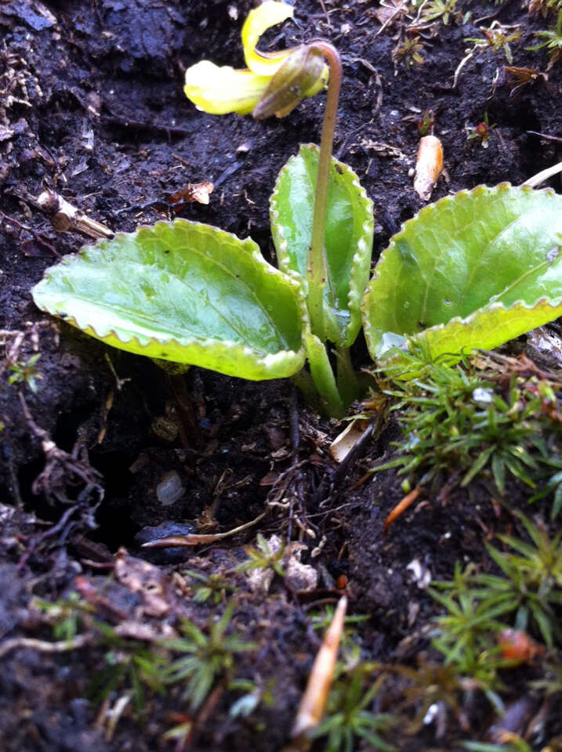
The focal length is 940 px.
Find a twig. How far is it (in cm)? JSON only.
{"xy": [319, 681], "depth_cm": 6.9}
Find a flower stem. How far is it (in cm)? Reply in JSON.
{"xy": [320, 194], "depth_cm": 9.2}
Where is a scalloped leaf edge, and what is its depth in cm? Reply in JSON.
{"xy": [193, 345], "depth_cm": 8.6}
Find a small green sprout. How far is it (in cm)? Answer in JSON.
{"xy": [204, 656], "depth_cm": 7.0}
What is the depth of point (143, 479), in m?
0.103
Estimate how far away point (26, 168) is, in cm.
10.7
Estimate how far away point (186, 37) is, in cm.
13.1
